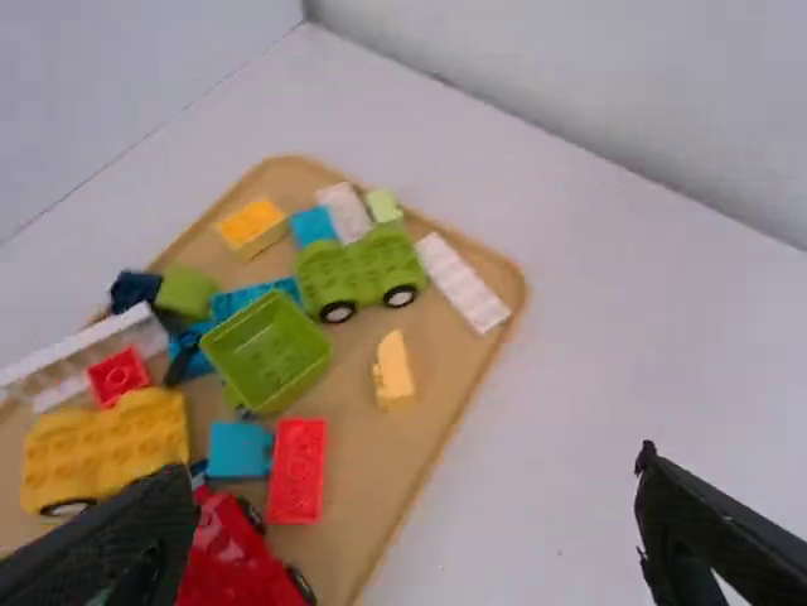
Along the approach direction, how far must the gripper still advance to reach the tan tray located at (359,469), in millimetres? 176 mm
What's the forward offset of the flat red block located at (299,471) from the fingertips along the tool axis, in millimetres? 165 mm
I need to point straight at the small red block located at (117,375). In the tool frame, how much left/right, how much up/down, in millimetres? 201 mm to the left, 113 mm down
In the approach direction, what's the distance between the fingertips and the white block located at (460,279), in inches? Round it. 12 in
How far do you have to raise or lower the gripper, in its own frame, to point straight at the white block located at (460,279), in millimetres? 81 mm down
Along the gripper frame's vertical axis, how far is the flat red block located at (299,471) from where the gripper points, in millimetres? 159 mm down
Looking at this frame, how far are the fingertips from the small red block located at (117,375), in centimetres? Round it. 31 cm
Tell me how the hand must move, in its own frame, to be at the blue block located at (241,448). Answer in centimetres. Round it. 11 cm to the left, 14 cm down, 16 cm forward
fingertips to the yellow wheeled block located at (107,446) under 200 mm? No
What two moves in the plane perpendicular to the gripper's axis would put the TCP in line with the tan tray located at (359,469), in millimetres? 37 mm to the left, 167 mm down
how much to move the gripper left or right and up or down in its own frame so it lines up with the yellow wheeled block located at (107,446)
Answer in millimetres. 191 mm to the left, 138 mm down
